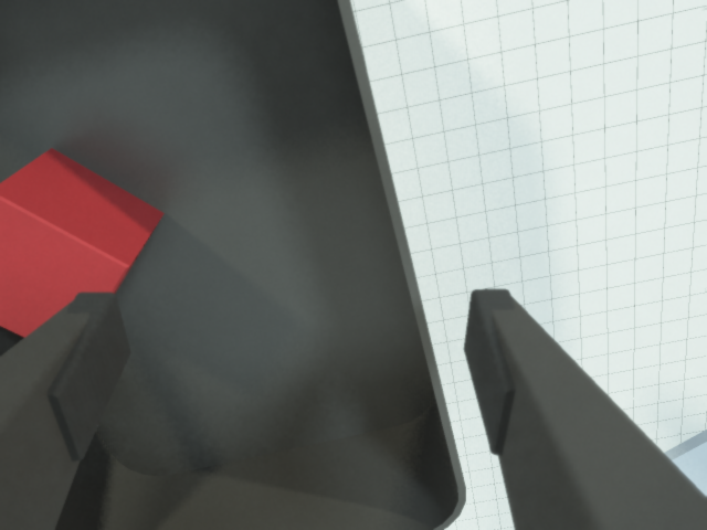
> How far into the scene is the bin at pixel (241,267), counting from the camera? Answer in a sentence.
In camera coordinates, the bin at pixel (241,267) has a depth of 19.3 cm.
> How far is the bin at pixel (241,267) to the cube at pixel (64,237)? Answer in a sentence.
A string stretched from the bin at pixel (241,267) to the cube at pixel (64,237) would measure 5.9 cm.
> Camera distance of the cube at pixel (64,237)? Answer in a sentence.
The camera is separated from the cube at pixel (64,237) by 14.7 cm.
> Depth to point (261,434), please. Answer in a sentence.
The estimated depth of point (261,434) from the camera is 22.7 cm.
